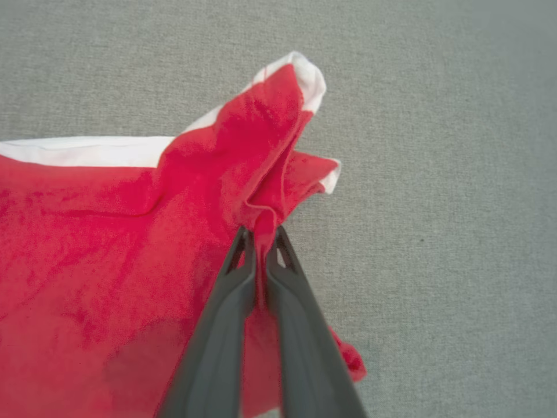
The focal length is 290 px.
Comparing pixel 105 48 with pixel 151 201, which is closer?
pixel 151 201

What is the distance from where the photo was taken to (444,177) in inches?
8.86

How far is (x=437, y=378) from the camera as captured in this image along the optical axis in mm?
199

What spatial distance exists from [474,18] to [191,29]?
0.26 metres

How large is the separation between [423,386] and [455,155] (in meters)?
0.17

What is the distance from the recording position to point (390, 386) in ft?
0.62

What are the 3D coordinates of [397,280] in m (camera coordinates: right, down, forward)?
(0.079, 0.048, 0.200)

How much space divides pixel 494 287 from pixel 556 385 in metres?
0.10

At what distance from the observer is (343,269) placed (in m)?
0.19

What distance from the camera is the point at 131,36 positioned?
0.18m

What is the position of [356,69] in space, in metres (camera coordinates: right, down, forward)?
(0.060, -0.108, 0.225)

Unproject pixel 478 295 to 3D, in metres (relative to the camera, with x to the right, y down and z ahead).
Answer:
(0.143, 0.062, 0.217)

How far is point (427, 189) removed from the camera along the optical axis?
219 millimetres

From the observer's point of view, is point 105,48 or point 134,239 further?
point 105,48

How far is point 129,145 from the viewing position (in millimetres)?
165

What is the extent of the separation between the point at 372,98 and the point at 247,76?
0.10 m

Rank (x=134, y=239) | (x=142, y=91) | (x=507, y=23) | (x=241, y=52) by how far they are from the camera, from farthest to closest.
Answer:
(x=507, y=23) → (x=241, y=52) → (x=142, y=91) → (x=134, y=239)

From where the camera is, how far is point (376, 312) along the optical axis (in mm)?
193

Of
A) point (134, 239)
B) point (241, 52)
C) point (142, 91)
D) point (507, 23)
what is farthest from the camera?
point (507, 23)

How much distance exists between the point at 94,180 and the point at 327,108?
160mm

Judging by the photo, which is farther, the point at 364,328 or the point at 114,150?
the point at 364,328

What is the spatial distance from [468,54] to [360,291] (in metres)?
0.23

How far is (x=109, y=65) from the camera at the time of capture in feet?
0.58
